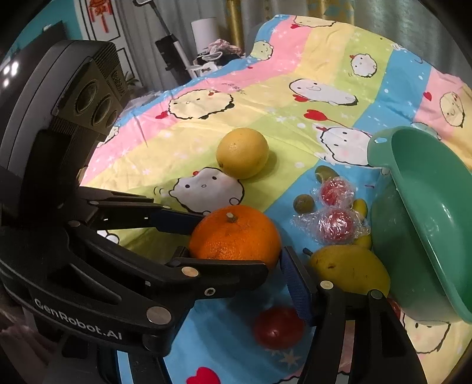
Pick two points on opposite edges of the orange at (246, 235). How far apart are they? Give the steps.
Physical size ≈ 5.5 cm
Endpoints: (195, 228), (280, 240)
Size in the image = √((280 - 195)² + (240 - 228)²) = 86 px
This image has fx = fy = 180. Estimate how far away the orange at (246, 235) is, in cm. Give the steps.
Depth = focal length × physical size / size in the image = 180 × 5.5 / 86 = 11.5 cm
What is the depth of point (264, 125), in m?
0.25
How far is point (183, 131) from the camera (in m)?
0.28
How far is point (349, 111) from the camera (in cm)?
26.9
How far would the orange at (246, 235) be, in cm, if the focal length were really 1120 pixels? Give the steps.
Depth = focal length × physical size / size in the image = 1120 × 5.5 / 86 = 71.6 cm
